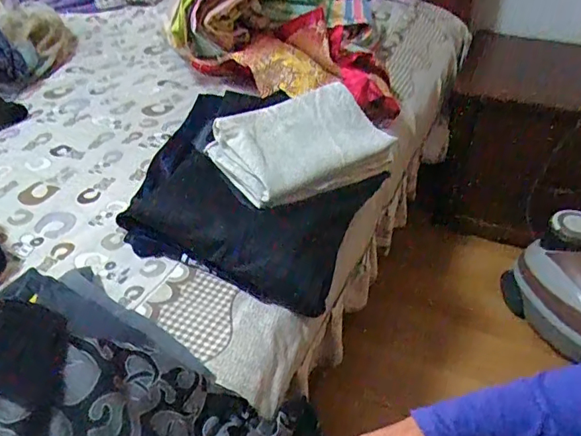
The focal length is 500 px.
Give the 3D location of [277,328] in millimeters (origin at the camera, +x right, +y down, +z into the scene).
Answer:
(-17, 141, 642)

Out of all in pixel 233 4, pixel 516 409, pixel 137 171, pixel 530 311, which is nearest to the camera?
pixel 516 409

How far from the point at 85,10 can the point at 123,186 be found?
98.8cm

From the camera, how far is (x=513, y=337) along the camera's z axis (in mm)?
1205

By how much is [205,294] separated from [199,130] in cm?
23.7

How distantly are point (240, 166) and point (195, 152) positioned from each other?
83mm

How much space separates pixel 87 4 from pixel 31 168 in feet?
2.944

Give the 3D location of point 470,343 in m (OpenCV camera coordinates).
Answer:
(0.436, 0.304, 1.216)

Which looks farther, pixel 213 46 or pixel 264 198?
pixel 213 46

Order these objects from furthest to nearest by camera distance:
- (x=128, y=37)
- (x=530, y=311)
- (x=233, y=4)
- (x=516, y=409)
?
1. (x=128, y=37)
2. (x=530, y=311)
3. (x=233, y=4)
4. (x=516, y=409)

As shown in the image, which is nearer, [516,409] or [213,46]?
[516,409]

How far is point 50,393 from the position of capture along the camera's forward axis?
43.9cm

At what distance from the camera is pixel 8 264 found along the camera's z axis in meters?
0.679

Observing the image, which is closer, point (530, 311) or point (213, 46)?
point (213, 46)

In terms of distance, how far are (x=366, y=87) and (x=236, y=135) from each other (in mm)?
358

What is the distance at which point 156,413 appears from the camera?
1.585 feet

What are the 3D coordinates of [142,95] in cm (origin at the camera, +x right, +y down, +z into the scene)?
(-31.2, -25.8, 106.1)

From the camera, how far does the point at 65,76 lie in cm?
113.2

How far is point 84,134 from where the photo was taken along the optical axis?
3.070ft

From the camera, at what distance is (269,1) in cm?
112.8

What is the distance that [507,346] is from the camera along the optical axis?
1242 millimetres

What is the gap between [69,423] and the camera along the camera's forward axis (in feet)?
1.427

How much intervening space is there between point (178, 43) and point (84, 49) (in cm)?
31.8
